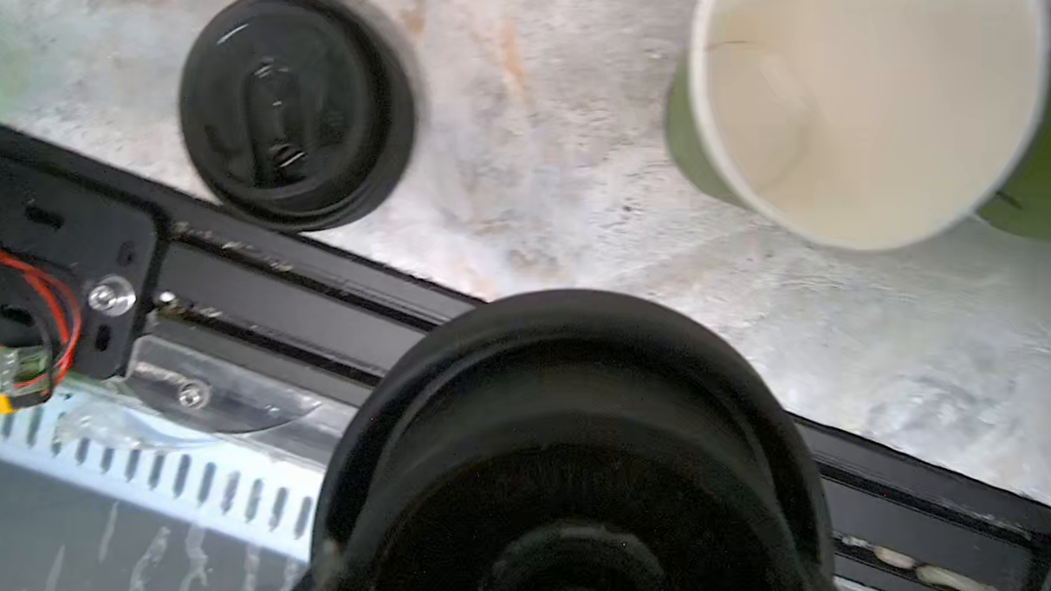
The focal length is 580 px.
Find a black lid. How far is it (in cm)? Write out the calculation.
Pixel: (297, 113)
Opposite edges: (222, 197), (370, 26)
Size in pixels = √((370 − 222)² + (197 − 26)²) = 226 px
Real size ≈ 8.3 cm
Depth = focal length × real size / size in pixels = 580 × 8.3 / 226 = 21.3 cm
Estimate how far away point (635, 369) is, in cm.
8.9
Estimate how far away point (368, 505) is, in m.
0.082
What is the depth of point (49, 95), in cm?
24.6
